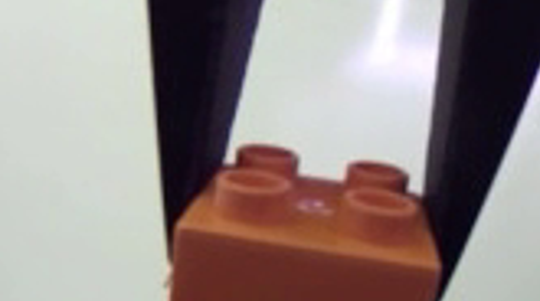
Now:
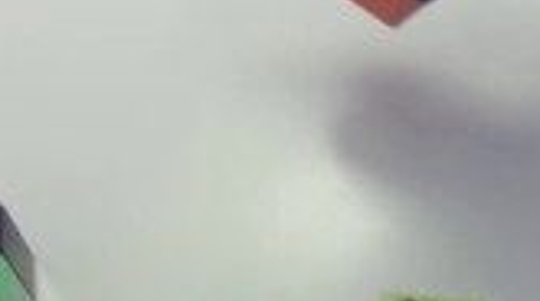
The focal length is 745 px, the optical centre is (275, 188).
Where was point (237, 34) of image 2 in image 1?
out of view
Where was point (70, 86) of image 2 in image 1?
out of view
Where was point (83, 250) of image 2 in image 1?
out of view
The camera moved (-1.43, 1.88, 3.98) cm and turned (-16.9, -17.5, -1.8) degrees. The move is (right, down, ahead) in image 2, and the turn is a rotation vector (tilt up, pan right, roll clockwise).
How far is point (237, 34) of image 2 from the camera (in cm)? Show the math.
Match in image 1: out of view, so can't triangulate
Depth by eye ≈ 30.2 cm
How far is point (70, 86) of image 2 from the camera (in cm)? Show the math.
Match in image 1: out of view, so can't triangulate
Depth by eye ≈ 29.1 cm
